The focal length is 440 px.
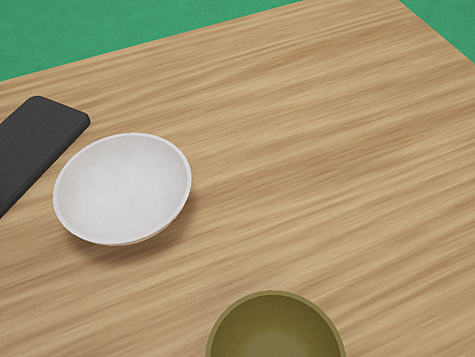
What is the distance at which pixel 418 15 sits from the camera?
5.171 feet

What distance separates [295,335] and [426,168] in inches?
7.13

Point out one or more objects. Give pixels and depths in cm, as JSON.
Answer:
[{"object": "bowl", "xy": [122, 189], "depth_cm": 35.3}]

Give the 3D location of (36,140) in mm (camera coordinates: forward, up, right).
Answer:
(381, 32, -173)

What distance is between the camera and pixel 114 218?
1.105 ft

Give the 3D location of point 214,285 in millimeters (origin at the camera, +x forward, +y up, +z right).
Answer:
(306, -74, -16)

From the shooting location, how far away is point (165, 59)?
0.458 meters

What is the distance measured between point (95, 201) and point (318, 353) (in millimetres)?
199

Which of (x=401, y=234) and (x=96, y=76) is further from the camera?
(x=96, y=76)

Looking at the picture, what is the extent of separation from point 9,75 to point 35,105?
1.184 meters

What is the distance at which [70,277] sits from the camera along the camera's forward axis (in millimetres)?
313

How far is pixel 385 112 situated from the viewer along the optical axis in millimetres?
404

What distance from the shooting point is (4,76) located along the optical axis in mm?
1422

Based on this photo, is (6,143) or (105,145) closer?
(105,145)

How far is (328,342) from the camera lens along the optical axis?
26.4 cm

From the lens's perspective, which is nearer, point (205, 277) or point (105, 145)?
point (205, 277)

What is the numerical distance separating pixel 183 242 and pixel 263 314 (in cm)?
8.2

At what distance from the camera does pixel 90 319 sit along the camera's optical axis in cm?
29.4
